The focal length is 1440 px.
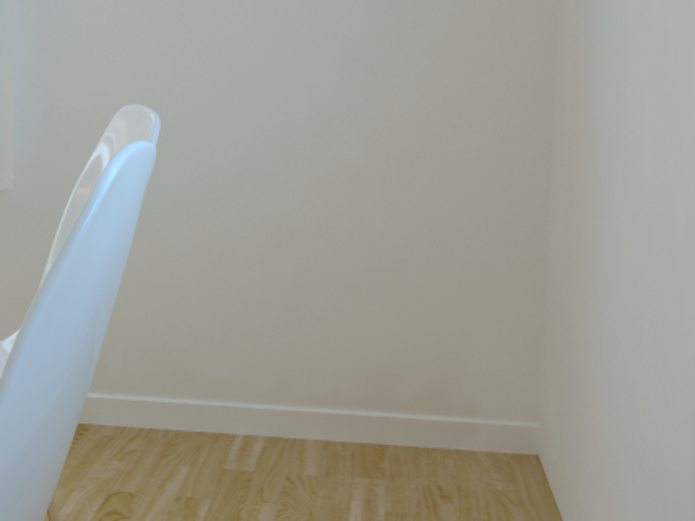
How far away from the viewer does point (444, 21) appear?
3.62 m

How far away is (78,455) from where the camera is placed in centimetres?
350

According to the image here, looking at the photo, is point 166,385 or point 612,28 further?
point 166,385

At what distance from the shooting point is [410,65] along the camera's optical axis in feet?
11.9

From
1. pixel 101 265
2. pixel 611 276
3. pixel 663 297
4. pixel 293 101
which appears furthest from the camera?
pixel 293 101

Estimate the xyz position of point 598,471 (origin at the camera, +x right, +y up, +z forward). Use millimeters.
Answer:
(460, -386, 2774)

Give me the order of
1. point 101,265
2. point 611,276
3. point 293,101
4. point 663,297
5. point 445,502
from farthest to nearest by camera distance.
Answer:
point 293,101
point 445,502
point 611,276
point 663,297
point 101,265

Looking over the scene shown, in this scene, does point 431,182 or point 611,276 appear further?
point 431,182

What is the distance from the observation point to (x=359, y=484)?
341 centimetres

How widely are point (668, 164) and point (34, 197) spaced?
201cm

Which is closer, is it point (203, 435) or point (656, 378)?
point (656, 378)

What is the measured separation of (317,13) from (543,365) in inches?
41.5

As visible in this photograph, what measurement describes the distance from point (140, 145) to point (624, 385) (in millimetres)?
1367

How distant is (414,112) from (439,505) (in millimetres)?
982

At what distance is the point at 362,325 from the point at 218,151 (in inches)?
22.8

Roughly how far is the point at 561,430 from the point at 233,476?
757mm

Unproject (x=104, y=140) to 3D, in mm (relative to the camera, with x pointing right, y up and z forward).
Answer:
(-397, 195, 2325)

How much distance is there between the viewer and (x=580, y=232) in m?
3.10

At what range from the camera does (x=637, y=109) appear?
2.45 meters

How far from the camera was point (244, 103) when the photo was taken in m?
3.66

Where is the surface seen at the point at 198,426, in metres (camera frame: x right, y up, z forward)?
(-0.39, -0.43, 3.78)

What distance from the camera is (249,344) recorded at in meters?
3.75

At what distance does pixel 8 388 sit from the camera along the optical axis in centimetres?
121
